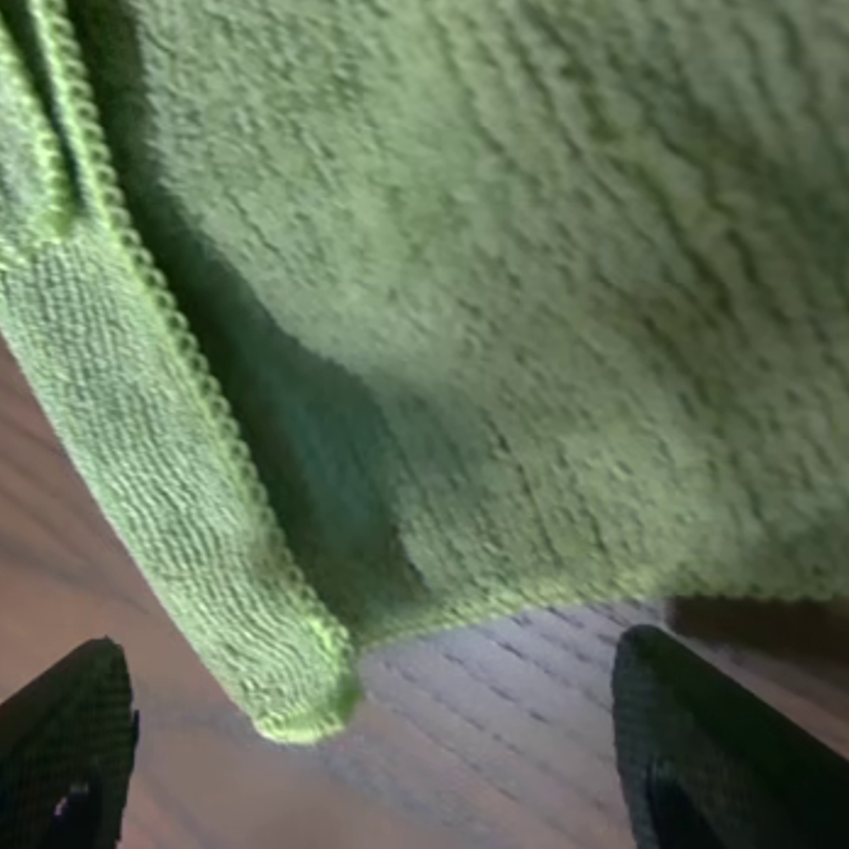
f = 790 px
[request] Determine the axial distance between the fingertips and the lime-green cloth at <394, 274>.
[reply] Approx. 1.0 centimetres.
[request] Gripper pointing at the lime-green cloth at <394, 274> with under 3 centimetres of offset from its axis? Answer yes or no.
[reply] No.
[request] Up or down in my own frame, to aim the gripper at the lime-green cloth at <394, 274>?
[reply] Up.
